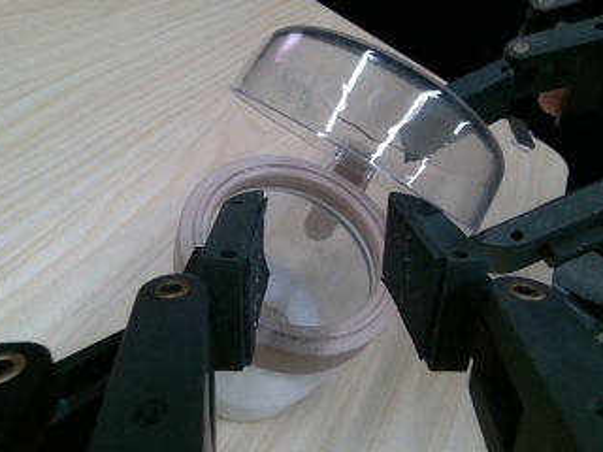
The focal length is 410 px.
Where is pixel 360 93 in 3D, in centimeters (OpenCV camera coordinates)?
(1.6, -3.6, 11.2)

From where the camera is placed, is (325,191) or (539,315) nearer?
(539,315)

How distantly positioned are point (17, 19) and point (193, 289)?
0.34 metres

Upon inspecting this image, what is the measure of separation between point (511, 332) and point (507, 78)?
0.375 ft

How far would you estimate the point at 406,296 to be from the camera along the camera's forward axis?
9.2cm

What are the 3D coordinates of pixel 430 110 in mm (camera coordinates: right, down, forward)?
(34, -31, 109)

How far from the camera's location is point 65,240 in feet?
0.69

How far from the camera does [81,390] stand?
2.61 inches

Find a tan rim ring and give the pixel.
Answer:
[210, 202]

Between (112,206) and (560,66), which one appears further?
(112,206)

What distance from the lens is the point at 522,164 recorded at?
402mm

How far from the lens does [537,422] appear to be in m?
0.05

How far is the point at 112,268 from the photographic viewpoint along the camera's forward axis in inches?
8.26

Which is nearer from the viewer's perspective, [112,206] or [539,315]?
[539,315]

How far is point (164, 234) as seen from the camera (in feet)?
0.76

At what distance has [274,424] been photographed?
0.626ft

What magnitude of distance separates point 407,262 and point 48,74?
0.29 metres

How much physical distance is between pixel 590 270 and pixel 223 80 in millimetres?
1448
